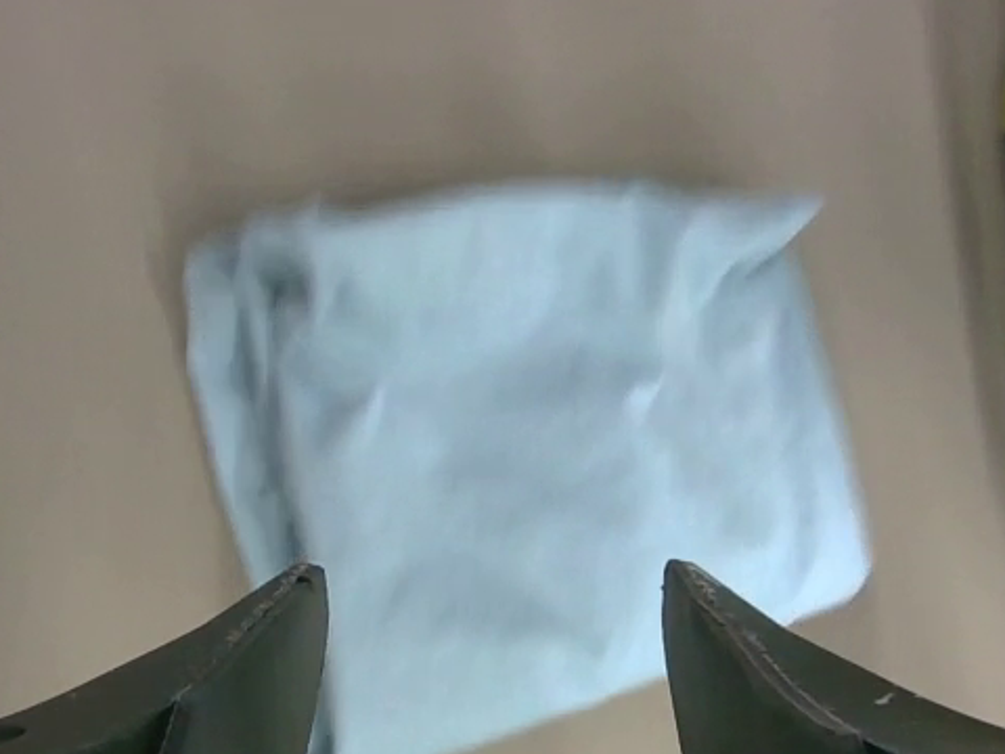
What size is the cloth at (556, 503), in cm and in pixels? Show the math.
Actual size ≈ 18.7 cm
Edge pixels: (477, 191), (606, 696)
Size in the image = √((606 − 477)² + (696 − 191)²) = 521 px
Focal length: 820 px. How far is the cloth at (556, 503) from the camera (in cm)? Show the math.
Distance from the camera = focal length × actual size / size in the image = 820 × 18.7 / 521 = 29.4 cm
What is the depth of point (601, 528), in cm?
30.4
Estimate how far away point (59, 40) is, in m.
0.26
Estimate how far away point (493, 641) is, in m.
0.28
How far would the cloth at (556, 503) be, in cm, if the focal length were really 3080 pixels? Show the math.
Distance from the camera = focal length × actual size / size in the image = 3080 × 18.7 / 521 = 110.5 cm
